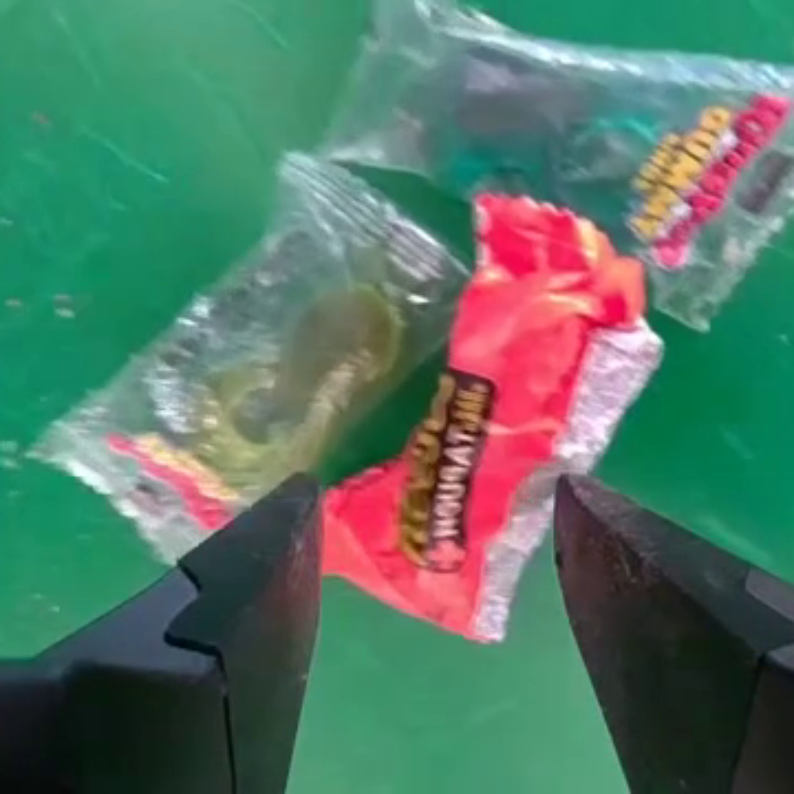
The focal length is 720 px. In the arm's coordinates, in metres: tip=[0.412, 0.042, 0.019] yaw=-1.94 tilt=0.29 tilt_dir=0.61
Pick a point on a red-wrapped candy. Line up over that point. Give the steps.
Red-wrapped candy: at (508, 384)
Spot straight below the gripper: (461, 516)
Offset right in the picture ≈ 0.007 m
Offset up in the picture ≈ 0.022 m
Picture right, in the arm's axes = (cos(yaw), sin(yaw)) = (cos(-1.94), sin(-1.94)) = (-0.361, -0.933)
Picture up, in the arm's axes = (-sin(yaw), cos(yaw)) = (0.933, -0.361)
Move = offset right × picture right + offset up × picture up = 0.007 × (-0.361, -0.933) + 0.022 × (0.933, -0.361) = (0.018, -0.014) m
Goal = tip + move = (0.412, 0.042) + (0.018, -0.014) = (0.430, 0.028) m
Distance to move = √(0.018² + (-0.014)²) = 0.023 m
Already lined up (within 0.02 m)? 0.023 ≥ 0.02, so no
